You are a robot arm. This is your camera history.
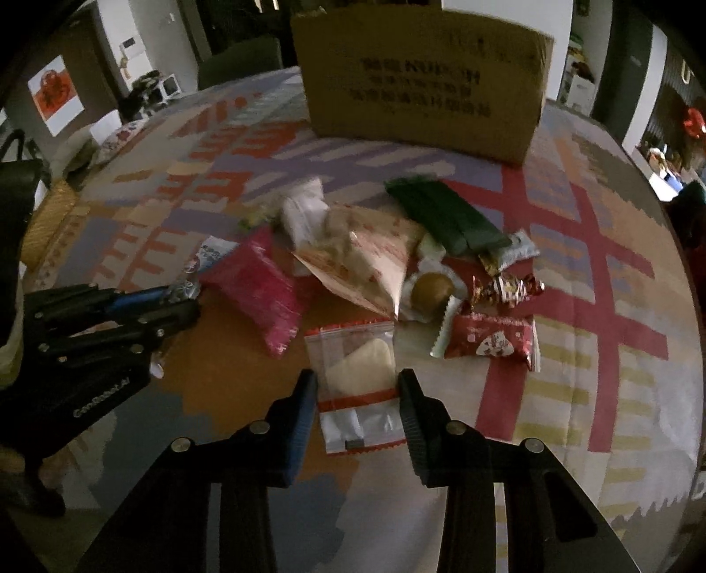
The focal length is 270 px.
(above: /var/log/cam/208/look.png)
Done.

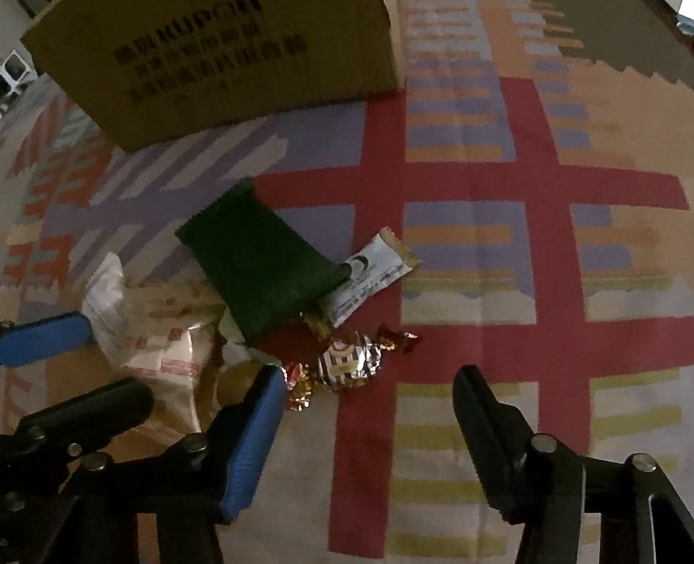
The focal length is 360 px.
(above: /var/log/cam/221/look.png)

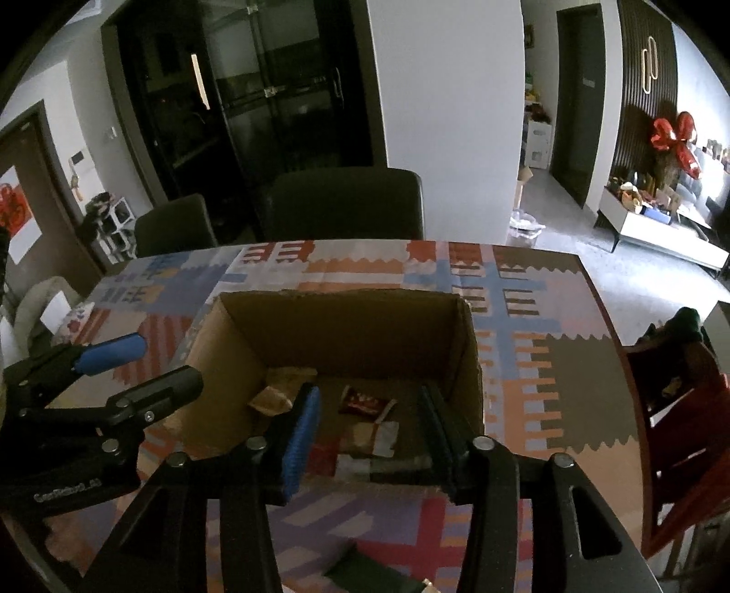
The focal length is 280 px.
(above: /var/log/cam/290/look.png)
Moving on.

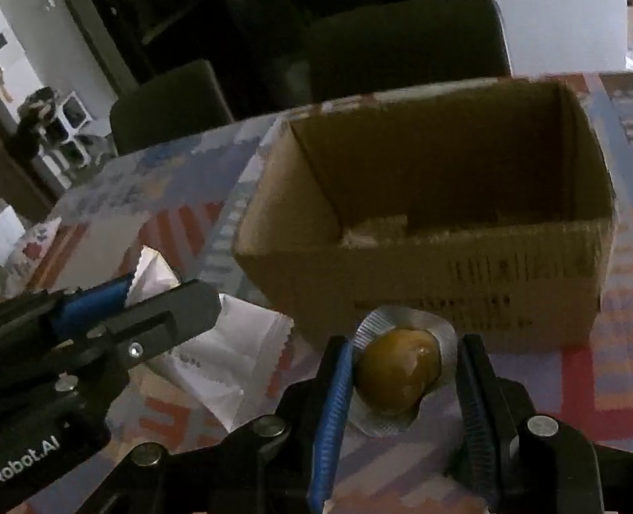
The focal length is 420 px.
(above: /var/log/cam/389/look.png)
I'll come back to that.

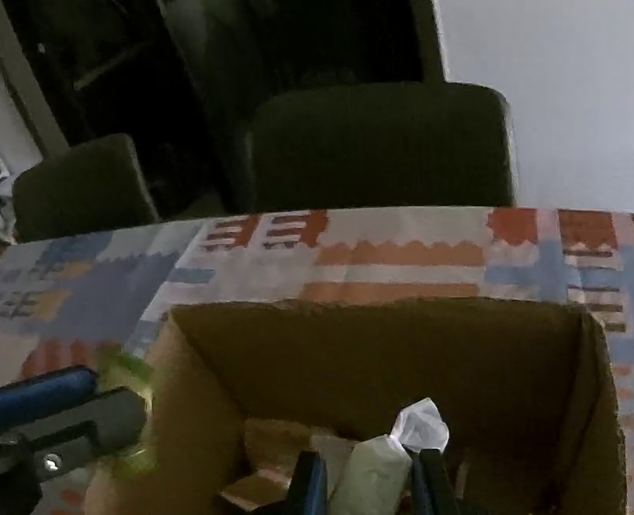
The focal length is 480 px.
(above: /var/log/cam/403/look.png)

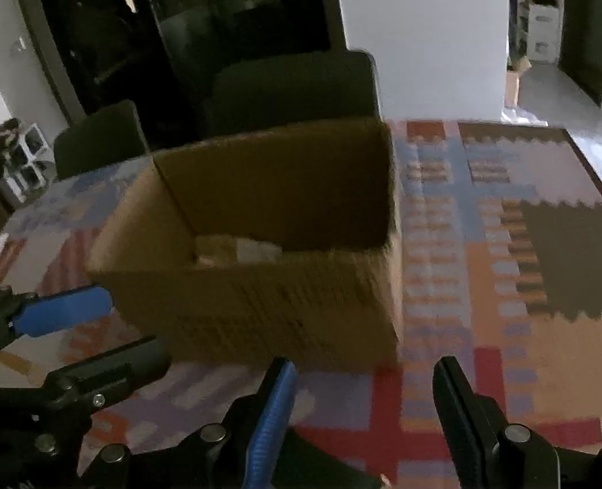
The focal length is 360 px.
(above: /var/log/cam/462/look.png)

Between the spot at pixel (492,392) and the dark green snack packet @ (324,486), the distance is 15 cm.
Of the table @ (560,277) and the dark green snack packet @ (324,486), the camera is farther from the table.
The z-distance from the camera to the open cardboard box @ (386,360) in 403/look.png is 25 cm.
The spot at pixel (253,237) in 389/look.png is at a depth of 29 cm.
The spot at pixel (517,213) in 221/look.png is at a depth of 16 cm.
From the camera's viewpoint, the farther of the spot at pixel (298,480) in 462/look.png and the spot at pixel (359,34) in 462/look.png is the spot at pixel (359,34) in 462/look.png.
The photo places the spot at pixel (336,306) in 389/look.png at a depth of 28 cm.
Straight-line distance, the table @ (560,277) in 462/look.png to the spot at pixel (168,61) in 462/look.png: 171 cm.
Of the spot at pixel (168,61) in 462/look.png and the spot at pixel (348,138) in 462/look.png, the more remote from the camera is the spot at pixel (168,61) in 462/look.png.
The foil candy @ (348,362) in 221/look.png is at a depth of 14 cm.
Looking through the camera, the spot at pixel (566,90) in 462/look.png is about 202 cm away.
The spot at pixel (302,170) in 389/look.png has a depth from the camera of 36 cm.
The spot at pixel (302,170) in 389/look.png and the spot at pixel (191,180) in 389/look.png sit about 39 cm from each other.
